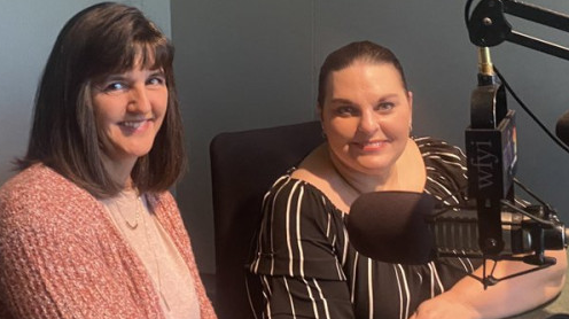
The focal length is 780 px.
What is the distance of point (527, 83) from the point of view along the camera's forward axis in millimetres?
2195

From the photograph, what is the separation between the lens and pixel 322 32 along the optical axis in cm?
245

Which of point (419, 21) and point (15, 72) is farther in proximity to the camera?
point (419, 21)

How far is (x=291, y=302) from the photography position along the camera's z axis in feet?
4.72

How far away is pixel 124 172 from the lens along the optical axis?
1355mm

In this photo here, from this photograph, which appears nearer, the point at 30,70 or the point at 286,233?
the point at 286,233

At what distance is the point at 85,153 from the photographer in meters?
1.23

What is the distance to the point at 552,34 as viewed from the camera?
2096 mm

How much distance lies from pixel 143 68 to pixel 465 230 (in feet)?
2.17

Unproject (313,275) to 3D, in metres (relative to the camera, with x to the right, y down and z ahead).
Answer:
(0.06, 0.22, 1.48)

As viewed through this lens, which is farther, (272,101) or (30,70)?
(272,101)

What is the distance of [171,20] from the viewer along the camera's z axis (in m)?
2.69

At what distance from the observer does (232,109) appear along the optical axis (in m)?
2.65

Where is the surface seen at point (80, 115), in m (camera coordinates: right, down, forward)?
(-0.32, -0.07, 1.23)

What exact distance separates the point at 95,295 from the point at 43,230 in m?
0.12

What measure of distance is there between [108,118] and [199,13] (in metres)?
1.43

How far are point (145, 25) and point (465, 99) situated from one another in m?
1.25

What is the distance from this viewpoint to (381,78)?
163 centimetres

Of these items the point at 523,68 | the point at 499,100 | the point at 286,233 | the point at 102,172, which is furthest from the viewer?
the point at 523,68

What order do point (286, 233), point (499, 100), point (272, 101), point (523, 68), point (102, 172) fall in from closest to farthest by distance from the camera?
point (499, 100) < point (102, 172) < point (286, 233) < point (523, 68) < point (272, 101)

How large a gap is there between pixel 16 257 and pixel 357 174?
793 mm

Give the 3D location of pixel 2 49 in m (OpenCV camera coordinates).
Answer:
(-0.65, -0.25, 1.84)

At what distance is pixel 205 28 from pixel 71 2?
630 millimetres
